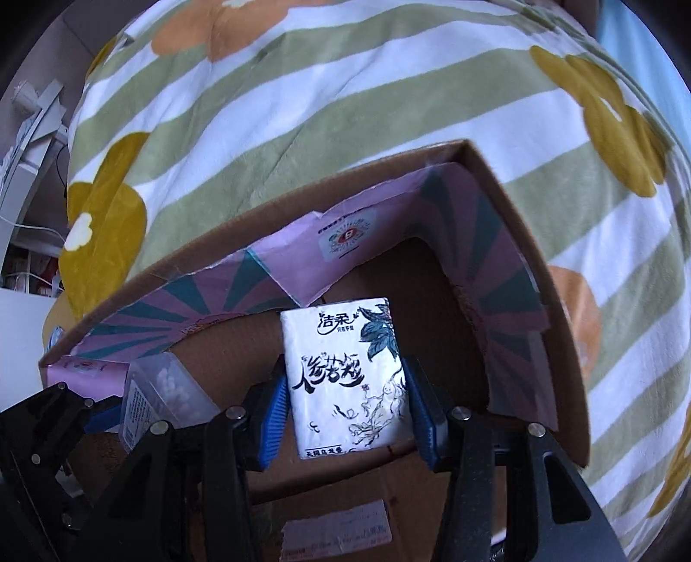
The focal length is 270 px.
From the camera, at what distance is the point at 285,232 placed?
0.317ft

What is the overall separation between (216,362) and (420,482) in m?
0.17

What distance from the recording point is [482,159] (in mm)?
86

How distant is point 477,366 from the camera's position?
16.1cm

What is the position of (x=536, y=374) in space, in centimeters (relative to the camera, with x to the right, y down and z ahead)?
(9.0, 3.7, 9.7)

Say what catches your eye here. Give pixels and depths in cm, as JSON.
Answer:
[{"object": "green-and-white striped blanket", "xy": [302, 129], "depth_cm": 19.3}, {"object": "white tissue pack", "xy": [345, 381], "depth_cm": 9.7}]

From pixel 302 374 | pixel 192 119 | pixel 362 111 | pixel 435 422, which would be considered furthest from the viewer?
pixel 192 119

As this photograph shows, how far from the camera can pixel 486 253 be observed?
0.362 ft

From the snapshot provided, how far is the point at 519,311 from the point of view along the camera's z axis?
0.10 m

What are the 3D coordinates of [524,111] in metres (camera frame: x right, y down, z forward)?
(0.169, -0.173, 0.161)

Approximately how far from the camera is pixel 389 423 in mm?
92

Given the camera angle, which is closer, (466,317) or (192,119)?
(466,317)

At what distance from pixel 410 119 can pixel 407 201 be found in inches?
4.89

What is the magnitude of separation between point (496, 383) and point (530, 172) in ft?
0.57

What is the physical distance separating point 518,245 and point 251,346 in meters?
0.17

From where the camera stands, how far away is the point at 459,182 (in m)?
0.10

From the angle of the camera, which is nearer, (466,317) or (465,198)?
(465,198)

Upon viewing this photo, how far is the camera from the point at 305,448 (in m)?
0.09
